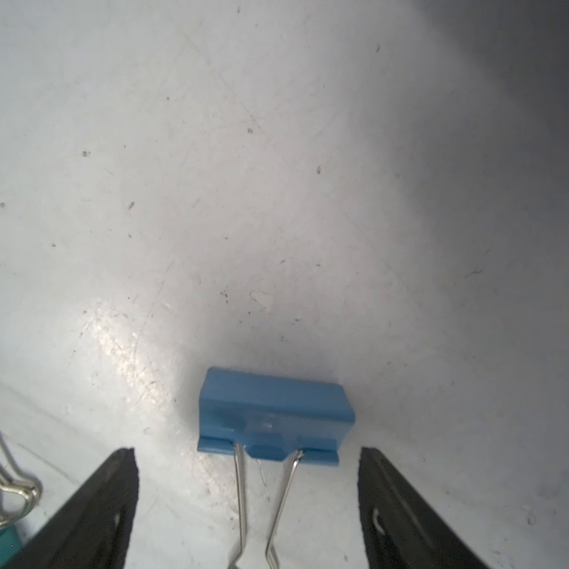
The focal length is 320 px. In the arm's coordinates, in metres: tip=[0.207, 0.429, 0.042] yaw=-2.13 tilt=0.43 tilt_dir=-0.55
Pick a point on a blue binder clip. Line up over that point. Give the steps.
Blue binder clip: pixel (273, 417)
Spot straight below the gripper: (249, 440)
Gap right in the image ≈ 0.008 m
Gap up in the image ≈ 0.010 m
Image right, in the arm's axes = (cos(yaw), sin(yaw)) = (cos(-2.13), sin(-2.13)) = (-0.531, -0.848)
Image up, in the arm's axes = (-sin(yaw), cos(yaw)) = (0.848, -0.531)
Move = gap right × image right + gap up × image up = 0.008 × (-0.531, -0.848) + 0.010 × (0.848, -0.531) = (0.004, -0.012) m
Target = tip + move = (0.207, 0.429) + (0.004, -0.012) = (0.211, 0.417) m
Length of the move = √(0.004² + (-0.012)²) = 0.013 m
Lined up before moving (within 0.02 m)? 0.013 < 0.02, so yes
